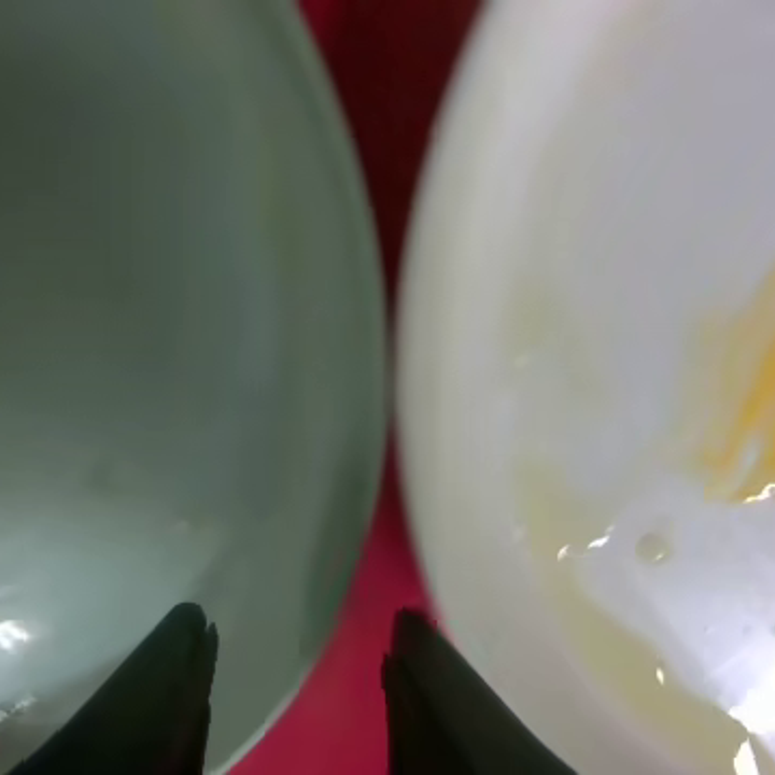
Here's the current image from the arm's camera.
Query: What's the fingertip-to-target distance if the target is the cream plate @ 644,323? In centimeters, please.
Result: 6.9 centimetres, roughly.
